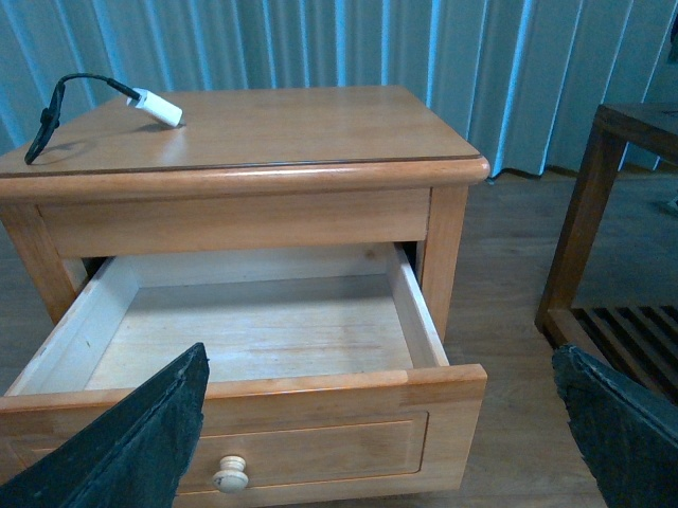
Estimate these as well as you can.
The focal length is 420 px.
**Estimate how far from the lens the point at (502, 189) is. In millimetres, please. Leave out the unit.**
1599

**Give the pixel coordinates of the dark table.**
(593, 212)

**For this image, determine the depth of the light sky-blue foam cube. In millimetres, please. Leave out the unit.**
not visible

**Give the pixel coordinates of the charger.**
(157, 106)

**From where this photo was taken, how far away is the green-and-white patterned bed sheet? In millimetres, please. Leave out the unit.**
no green-and-white patterned bed sheet in view

